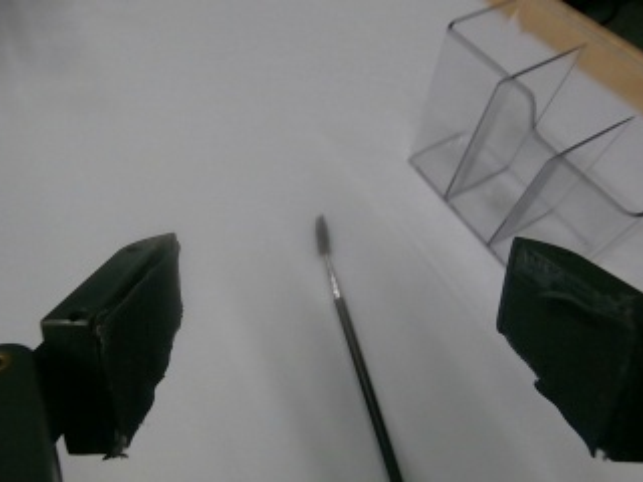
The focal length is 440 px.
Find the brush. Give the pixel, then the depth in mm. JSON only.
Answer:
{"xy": [354, 348], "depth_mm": 238}

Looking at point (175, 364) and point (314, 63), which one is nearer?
point (175, 364)

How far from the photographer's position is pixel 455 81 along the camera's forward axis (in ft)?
0.785

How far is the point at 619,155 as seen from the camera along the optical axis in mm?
326

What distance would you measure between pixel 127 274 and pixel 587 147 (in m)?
0.227

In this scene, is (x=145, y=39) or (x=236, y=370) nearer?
(x=236, y=370)

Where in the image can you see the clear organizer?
(553, 151)

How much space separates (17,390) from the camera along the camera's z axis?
0.178ft

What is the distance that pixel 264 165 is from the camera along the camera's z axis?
303mm

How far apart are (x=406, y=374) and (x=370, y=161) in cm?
14.8

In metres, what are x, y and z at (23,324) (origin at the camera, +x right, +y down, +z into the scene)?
(-0.168, 0.047, 0.235)

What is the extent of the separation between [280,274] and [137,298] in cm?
18.8

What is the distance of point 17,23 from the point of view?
0.375 meters

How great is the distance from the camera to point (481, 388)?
232 mm

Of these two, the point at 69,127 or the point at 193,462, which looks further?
the point at 69,127

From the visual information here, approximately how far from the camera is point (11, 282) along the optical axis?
24.8 centimetres

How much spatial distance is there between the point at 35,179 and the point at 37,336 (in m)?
0.116

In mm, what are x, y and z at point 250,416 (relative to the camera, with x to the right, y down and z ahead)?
(-36, 89, 218)

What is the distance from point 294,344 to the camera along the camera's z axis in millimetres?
238
